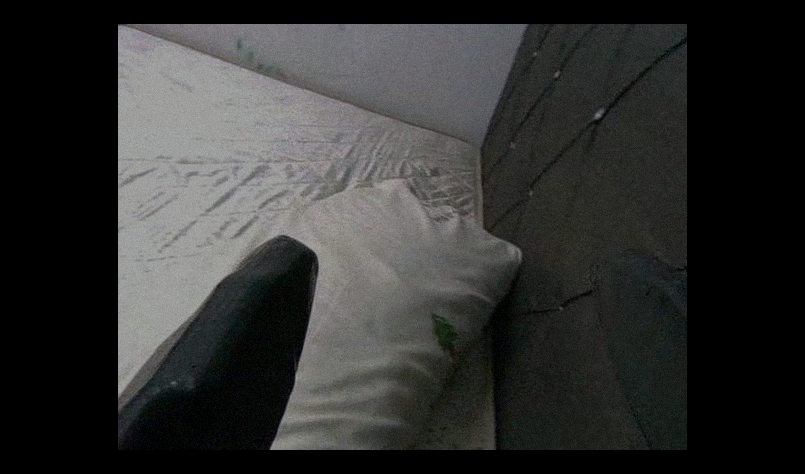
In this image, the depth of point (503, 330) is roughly 0.617 m.
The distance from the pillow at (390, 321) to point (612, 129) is 0.330 m.
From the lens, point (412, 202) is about 0.633 m away.
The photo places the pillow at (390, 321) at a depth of 0.422 m.
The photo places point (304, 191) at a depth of 0.876 m.
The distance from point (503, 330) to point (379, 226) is 0.245 m.
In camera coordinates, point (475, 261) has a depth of 0.578 m.
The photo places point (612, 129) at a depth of 0.474 m.
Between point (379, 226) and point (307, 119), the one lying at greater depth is point (307, 119).
